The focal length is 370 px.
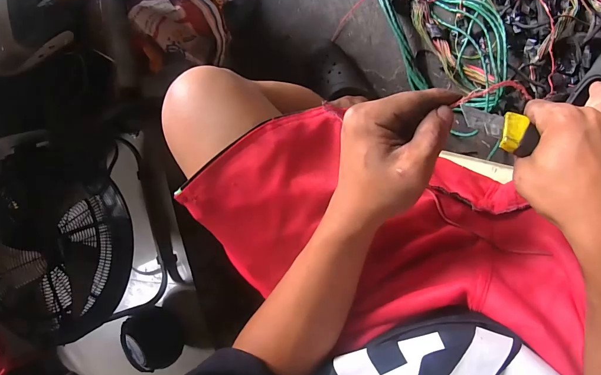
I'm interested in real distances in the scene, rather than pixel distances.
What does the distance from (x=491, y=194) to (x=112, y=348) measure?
7.739 ft

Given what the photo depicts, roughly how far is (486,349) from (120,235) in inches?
43.10

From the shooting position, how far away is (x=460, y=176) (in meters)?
0.36

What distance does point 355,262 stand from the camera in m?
0.28

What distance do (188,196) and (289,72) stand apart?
68.7 cm

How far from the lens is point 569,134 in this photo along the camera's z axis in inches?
7.24

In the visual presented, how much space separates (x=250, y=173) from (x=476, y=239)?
22.3 cm

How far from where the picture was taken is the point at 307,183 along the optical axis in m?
0.33

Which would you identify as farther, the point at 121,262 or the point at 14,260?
the point at 121,262

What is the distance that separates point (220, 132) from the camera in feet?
1.09

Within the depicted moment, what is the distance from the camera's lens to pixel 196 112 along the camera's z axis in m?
0.34

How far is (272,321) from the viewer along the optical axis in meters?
0.30

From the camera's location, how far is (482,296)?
0.26 metres

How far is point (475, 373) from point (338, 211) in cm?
16.3

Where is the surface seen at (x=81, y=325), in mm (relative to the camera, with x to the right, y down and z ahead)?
(-681, 415, 927)

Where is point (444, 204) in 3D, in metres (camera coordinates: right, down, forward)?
(0.142, 0.014, 0.339)

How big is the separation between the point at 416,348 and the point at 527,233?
155mm

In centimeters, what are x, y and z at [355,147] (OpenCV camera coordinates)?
(3.7, -2.7, 24.2)

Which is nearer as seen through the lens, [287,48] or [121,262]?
[287,48]

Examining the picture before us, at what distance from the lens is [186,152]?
0.35 meters
